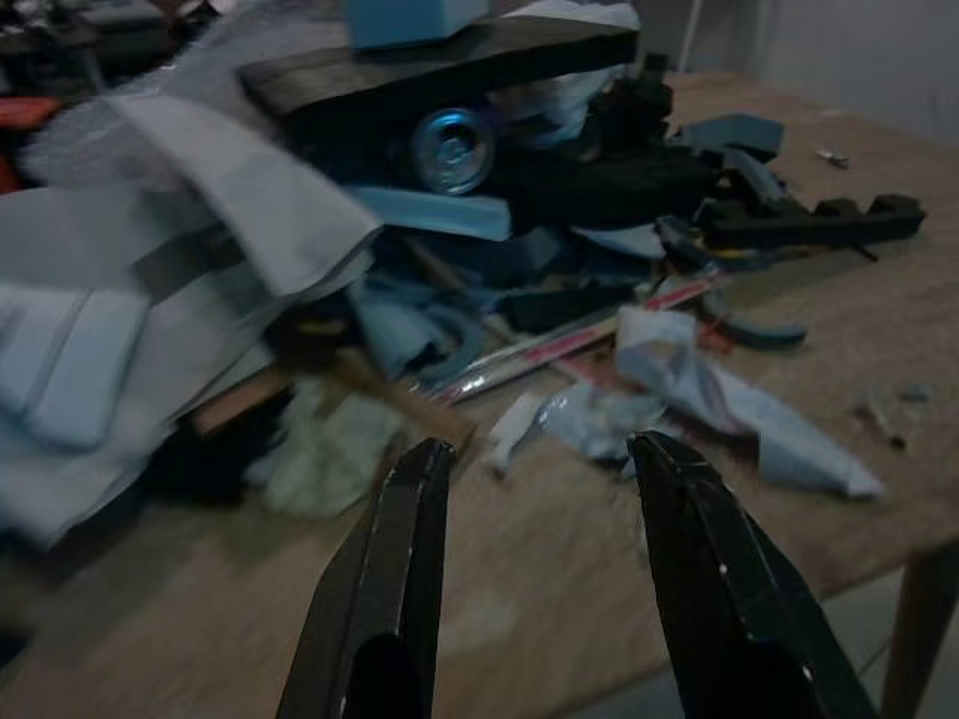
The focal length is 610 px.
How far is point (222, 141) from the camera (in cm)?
33.2
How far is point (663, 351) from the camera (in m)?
0.320
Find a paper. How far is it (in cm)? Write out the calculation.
Position in the image: (657, 355)
Edges: (619, 318), (861, 496)
Size in pixels = sqrt((861 - 619)**2 + (496 - 318)**2) = 300 px
Real size ~ 14.3 cm
Distance = focal length * real size / size in pixels = 610 * 14.3 / 300 = 29.1 cm
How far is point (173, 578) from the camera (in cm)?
25.6
